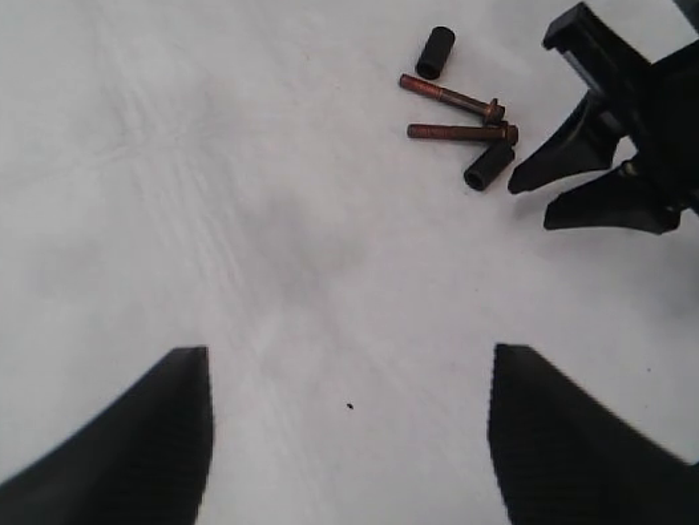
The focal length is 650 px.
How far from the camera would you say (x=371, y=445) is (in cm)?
36.7

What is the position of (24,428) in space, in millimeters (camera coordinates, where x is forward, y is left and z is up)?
(332, 160, -82)

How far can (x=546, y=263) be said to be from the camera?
0.422 m

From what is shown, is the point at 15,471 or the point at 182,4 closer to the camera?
the point at 15,471

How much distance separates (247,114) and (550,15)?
24.3cm

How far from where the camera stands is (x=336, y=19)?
0.435m

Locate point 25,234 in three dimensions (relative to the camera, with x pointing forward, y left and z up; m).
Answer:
(0.355, 0.174, 0.015)

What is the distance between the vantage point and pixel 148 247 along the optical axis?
1.205 feet

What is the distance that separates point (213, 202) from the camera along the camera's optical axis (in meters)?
0.382

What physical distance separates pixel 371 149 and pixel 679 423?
0.831ft

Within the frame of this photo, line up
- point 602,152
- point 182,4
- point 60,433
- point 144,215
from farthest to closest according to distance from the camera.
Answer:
point 182,4
point 144,215
point 60,433
point 602,152

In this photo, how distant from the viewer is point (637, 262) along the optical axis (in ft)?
1.435

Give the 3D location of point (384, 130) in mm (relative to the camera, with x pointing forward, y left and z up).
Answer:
(421, -23, 85)

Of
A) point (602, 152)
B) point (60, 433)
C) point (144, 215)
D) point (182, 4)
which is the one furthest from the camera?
point (182, 4)

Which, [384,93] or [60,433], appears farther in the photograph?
[384,93]

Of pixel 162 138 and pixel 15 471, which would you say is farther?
pixel 162 138

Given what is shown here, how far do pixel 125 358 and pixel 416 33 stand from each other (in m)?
0.283

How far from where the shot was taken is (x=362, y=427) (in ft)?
1.210

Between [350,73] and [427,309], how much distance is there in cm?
16.2

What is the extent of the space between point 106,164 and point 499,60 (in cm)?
27.2

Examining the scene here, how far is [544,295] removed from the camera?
0.416m

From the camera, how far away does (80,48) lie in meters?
0.388

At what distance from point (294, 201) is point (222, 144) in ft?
0.183
